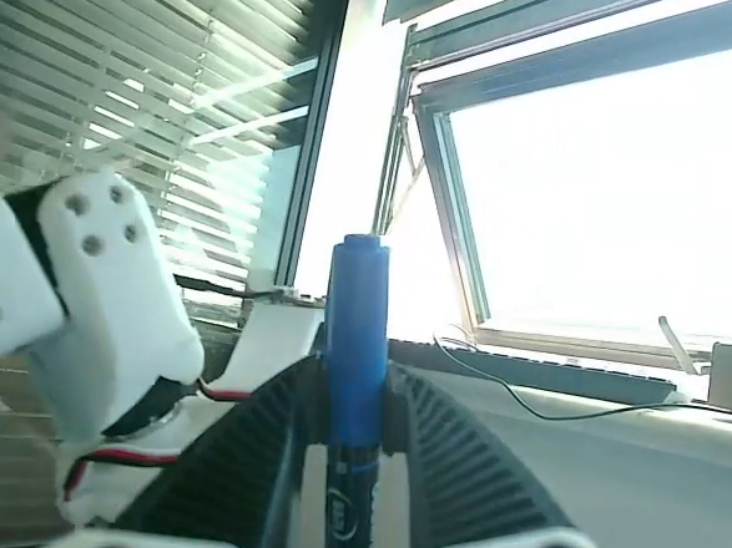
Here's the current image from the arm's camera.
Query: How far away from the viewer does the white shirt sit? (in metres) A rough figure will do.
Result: I can't spot any white shirt.
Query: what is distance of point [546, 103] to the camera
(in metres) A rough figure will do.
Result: 0.85 m
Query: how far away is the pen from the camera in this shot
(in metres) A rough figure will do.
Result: 0.12 m
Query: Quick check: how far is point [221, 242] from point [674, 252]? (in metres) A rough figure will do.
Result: 0.64 m
